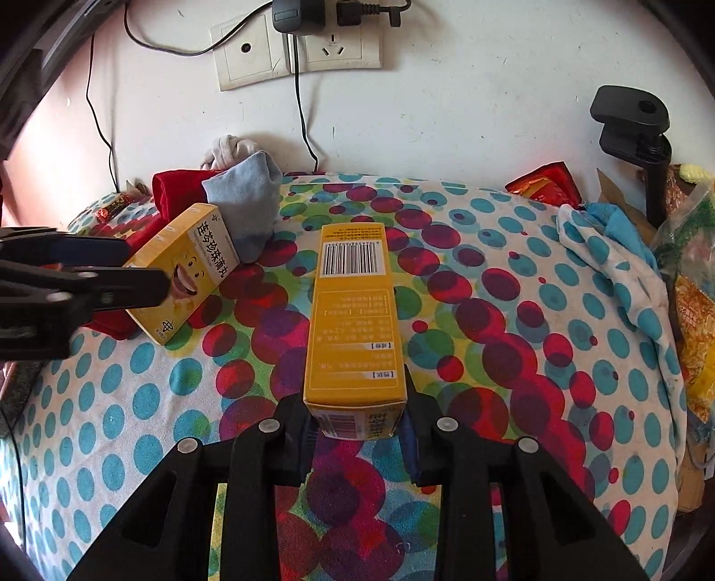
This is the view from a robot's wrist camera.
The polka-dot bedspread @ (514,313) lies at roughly 14.9 cm from the camera.
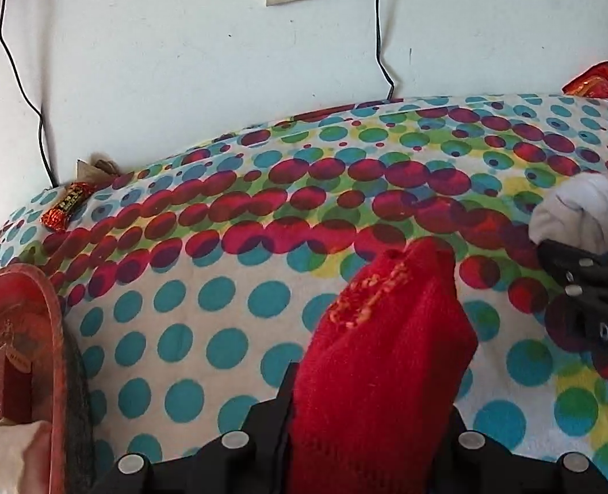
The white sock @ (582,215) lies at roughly 13.8 cm from the camera.
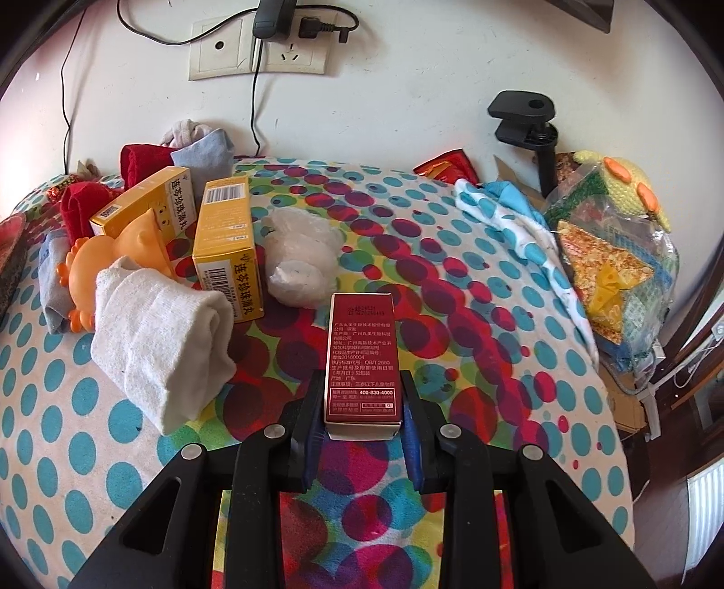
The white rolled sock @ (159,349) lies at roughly 8.2 cm from the camera.
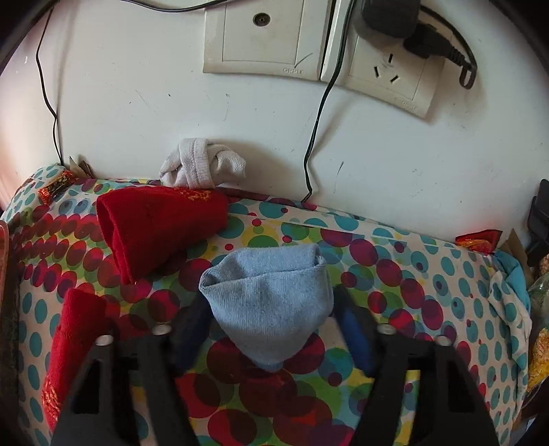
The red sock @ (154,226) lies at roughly 11.7 cm from the camera.
